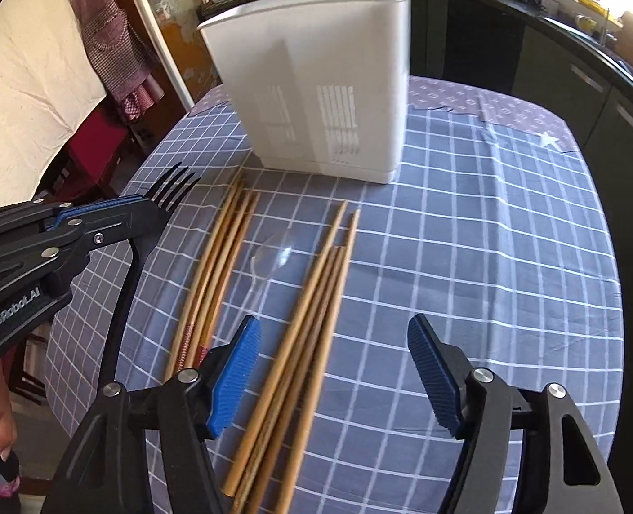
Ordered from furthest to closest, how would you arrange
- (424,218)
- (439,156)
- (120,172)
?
1. (120,172)
2. (439,156)
3. (424,218)

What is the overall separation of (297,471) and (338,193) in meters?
0.217

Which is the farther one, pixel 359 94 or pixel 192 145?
pixel 192 145

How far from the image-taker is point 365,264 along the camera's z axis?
0.651 ft

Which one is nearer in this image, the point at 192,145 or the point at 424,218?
the point at 424,218

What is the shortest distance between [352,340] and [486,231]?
0.136 metres

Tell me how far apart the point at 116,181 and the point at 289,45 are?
1.364 meters

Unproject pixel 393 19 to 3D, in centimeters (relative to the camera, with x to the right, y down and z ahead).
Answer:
(3.9, -12.7, 10.2)

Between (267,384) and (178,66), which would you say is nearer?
(267,384)

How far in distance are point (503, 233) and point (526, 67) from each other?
0.893m

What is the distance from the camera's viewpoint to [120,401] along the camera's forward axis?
0.059m

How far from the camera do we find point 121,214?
10.1 cm

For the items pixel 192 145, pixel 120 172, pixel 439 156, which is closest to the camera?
pixel 439 156

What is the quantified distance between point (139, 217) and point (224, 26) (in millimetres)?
135

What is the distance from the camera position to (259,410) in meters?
0.156

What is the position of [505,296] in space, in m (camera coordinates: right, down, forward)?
(0.135, 0.029, 0.165)

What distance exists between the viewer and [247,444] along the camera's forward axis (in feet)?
0.476

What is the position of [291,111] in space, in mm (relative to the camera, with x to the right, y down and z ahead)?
(-20, -109, 187)

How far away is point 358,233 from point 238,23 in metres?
0.178

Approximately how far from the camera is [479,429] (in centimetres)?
4.8

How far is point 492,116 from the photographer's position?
0.260 metres

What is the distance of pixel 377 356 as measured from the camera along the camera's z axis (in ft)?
0.546

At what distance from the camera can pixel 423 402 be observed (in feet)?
0.479
